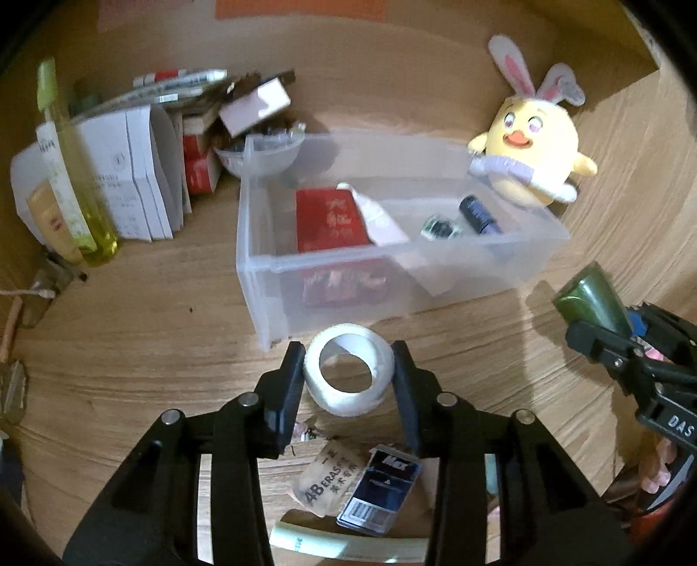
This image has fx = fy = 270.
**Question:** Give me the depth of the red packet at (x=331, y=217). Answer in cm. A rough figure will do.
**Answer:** 22cm.

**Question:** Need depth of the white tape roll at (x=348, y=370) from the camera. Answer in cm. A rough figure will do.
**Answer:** 16cm.

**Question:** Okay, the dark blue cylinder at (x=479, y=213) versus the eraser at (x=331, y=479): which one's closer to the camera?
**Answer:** The eraser.

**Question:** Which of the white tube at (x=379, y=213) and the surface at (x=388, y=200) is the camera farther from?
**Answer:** The surface at (x=388, y=200).

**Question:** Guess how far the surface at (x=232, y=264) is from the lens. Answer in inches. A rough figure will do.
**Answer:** 8in.

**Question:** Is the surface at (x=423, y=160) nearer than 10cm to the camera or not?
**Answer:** No.

